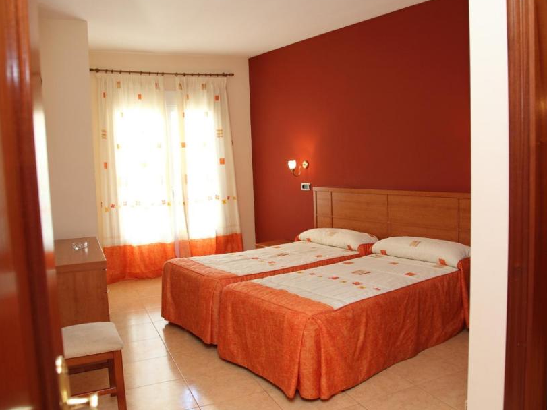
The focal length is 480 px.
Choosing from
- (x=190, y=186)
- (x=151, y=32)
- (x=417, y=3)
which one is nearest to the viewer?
(x=417, y=3)

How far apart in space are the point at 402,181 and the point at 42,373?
4187mm

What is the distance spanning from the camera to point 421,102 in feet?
14.0

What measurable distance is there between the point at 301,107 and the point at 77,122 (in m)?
2.46

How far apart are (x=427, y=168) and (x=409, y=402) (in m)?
2.20

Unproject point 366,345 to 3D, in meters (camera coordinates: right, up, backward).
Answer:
(0.58, -0.87, -2.95)

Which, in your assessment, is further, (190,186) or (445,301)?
(190,186)

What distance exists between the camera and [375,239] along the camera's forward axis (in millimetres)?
4606

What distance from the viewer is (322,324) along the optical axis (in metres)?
2.75

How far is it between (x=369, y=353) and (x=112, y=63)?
4.54m

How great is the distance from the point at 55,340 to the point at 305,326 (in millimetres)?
2165

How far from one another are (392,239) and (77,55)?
3260 millimetres

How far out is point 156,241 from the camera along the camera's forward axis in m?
6.00

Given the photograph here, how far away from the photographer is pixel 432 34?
13.4 feet

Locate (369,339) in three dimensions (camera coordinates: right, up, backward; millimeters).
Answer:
(600, -835, -2970)

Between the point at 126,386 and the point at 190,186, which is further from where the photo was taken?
the point at 190,186

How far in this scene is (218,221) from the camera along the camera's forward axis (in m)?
6.27

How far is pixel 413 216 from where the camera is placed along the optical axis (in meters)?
4.31

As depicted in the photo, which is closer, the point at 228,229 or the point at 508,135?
the point at 508,135

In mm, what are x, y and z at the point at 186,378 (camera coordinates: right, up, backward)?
(-571, -1142, -3192)

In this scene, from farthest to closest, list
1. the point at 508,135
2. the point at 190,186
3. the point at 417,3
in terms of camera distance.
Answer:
the point at 190,186 → the point at 417,3 → the point at 508,135

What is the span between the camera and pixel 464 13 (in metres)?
3.77

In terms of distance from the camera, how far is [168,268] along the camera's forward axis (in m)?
4.23
